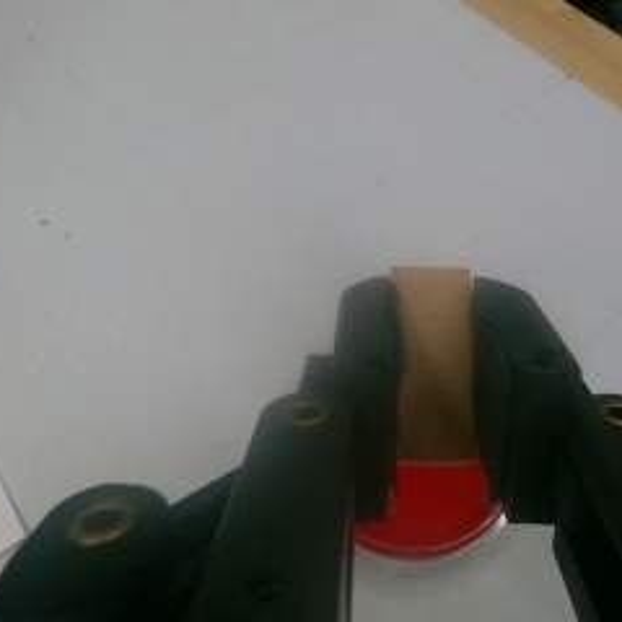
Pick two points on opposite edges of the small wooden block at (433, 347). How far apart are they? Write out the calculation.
Actual span ≈ 3.5 cm
Opposite edges: (431, 267), (437, 458)
Span in pixels = √((437 − 431)² + (458 − 267)²) = 191 px
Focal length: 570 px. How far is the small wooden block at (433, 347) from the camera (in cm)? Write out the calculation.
Depth = focal length × actual span ÷ span in pixels = 570 × 3.5 ÷ 191 = 10.4 cm
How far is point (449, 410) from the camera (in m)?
0.10
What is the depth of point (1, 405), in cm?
19.6
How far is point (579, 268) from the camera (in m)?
0.26
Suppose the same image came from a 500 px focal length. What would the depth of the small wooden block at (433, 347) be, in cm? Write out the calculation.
Depth = focal length × actual span ÷ span in pixels = 500 × 3.5 ÷ 191 = 9.2 cm
